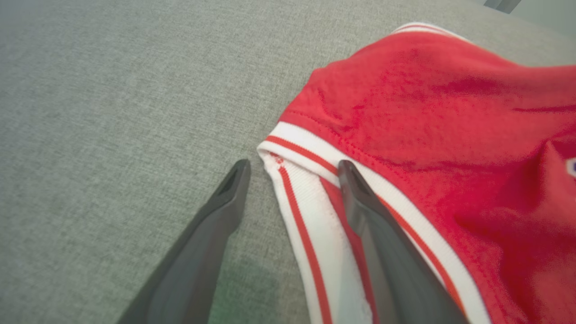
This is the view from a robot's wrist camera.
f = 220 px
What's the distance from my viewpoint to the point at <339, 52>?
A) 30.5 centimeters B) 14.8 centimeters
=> B) 14.8 centimeters
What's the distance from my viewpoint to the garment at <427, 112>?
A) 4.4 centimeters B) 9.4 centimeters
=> B) 9.4 centimeters
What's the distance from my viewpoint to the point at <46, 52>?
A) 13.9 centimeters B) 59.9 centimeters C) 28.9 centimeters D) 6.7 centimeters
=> A) 13.9 centimeters
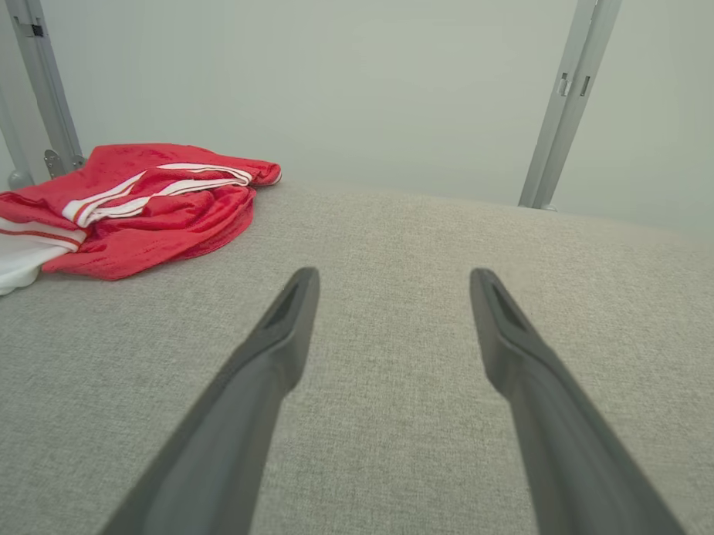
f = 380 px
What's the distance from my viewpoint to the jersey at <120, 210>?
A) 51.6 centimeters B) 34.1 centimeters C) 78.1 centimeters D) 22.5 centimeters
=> B) 34.1 centimeters
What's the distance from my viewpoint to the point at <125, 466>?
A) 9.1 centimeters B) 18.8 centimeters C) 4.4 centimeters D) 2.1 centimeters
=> B) 18.8 centimeters
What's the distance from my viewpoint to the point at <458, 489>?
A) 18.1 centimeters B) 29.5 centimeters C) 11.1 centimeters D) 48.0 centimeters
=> A) 18.1 centimeters
